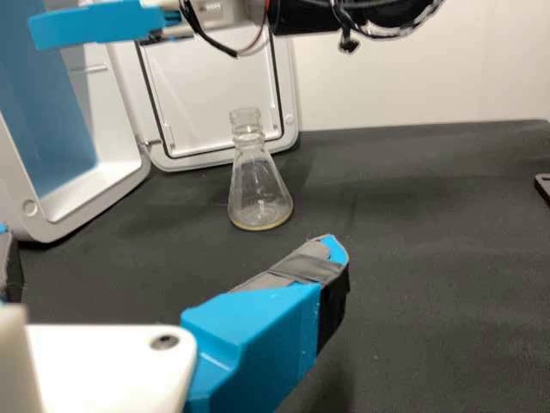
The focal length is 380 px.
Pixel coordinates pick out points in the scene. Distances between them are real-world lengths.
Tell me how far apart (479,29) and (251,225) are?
544 millimetres

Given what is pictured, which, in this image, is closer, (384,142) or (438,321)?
(438,321)

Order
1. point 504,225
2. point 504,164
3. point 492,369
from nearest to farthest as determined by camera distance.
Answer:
1. point 492,369
2. point 504,225
3. point 504,164

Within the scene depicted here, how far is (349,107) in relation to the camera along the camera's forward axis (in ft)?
2.51

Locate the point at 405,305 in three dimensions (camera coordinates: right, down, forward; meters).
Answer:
(0.104, 0.077, 0.305)

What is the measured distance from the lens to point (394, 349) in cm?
26.8

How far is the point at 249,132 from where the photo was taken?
427 millimetres

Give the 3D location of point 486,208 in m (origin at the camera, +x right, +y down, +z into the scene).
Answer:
(0.233, 0.001, 0.425)

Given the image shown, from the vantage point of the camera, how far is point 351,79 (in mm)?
742

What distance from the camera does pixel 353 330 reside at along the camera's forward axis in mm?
288

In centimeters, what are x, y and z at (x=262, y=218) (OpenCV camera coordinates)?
(-1.2, 1.3, 43.9)

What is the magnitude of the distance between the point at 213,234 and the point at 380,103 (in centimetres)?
46.7

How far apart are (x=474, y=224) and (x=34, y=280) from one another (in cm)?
46.4

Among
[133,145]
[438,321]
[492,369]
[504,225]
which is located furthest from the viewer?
[133,145]

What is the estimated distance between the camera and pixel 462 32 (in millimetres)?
671

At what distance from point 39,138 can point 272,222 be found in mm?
465

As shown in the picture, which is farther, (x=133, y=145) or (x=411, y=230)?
(x=133, y=145)

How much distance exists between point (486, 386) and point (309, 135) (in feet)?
1.98

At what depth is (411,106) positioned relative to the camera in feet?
2.42

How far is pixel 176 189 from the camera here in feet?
1.98

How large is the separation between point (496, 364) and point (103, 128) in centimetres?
61.8

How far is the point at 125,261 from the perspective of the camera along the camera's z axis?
42.6 centimetres

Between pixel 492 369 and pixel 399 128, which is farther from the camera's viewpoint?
pixel 399 128
